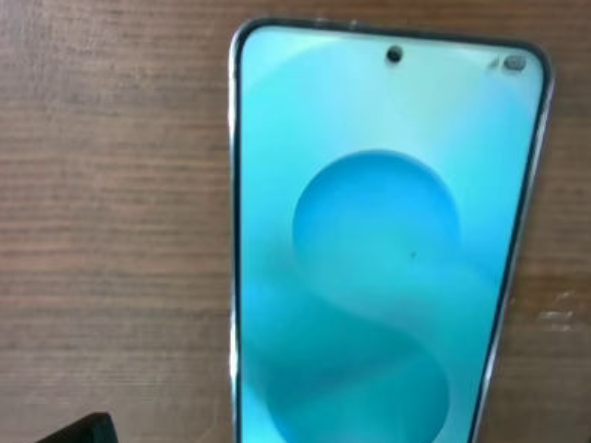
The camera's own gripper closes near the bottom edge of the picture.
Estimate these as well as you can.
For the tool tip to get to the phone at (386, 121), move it 1 cm to the right, 5 cm up and 4 cm forward.
